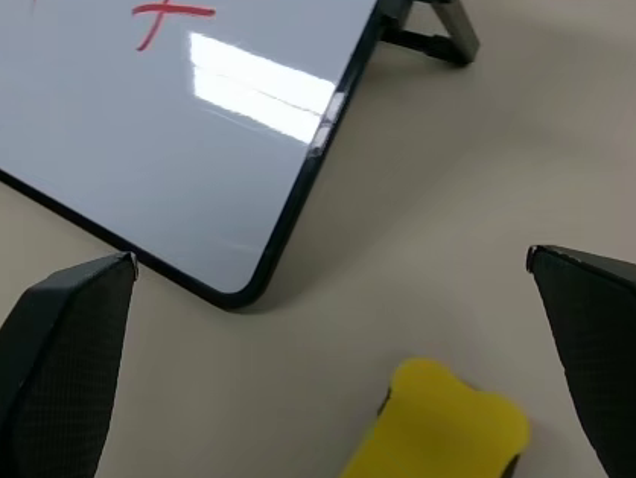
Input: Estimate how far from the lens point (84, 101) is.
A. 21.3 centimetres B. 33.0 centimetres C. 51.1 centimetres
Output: A. 21.3 centimetres
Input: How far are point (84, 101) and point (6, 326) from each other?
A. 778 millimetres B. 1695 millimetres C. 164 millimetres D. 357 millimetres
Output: C. 164 millimetres
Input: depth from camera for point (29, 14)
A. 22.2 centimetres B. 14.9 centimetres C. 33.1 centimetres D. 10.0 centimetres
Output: A. 22.2 centimetres
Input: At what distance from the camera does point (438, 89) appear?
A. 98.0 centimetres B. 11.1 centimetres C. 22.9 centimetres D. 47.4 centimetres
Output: C. 22.9 centimetres
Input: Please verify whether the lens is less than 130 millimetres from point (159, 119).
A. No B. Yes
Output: A. No
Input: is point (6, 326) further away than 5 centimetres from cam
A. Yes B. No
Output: A. Yes
